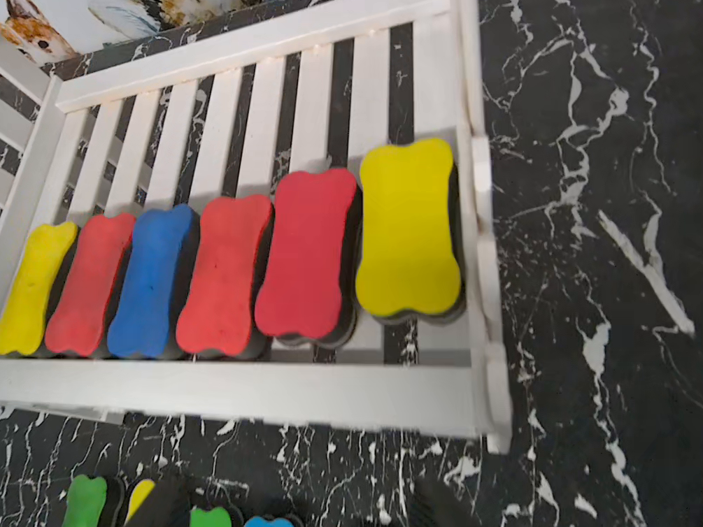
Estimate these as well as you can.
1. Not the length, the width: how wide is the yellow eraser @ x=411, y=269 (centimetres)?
around 3.4cm
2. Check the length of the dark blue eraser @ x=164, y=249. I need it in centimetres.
around 6.8cm
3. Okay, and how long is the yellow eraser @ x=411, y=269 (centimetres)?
around 6.7cm
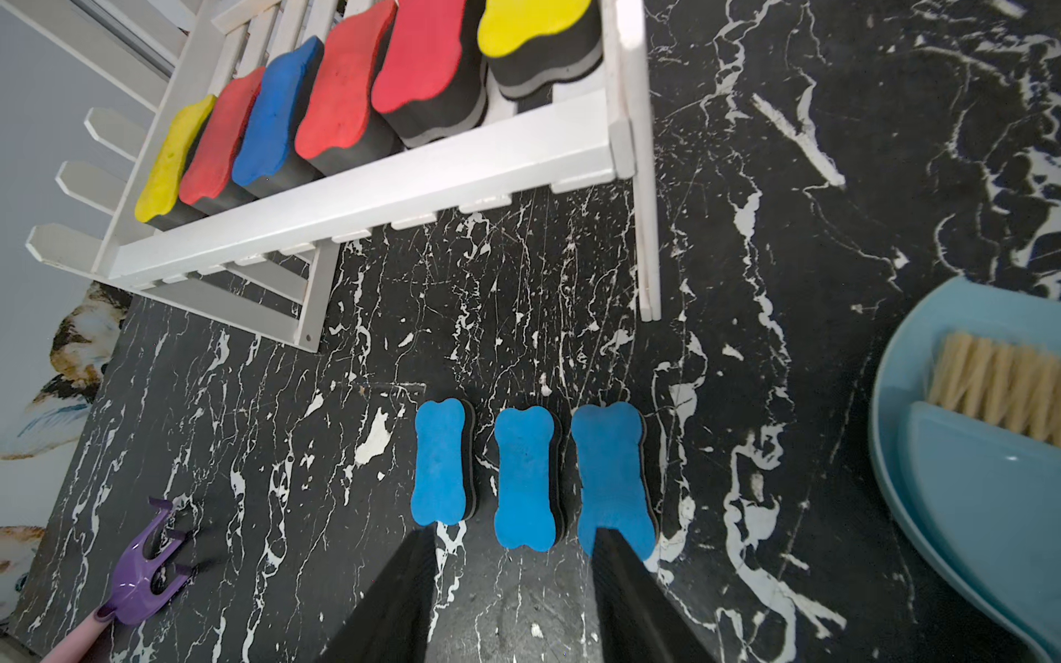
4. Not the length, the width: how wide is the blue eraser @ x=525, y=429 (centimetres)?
around 3.3cm
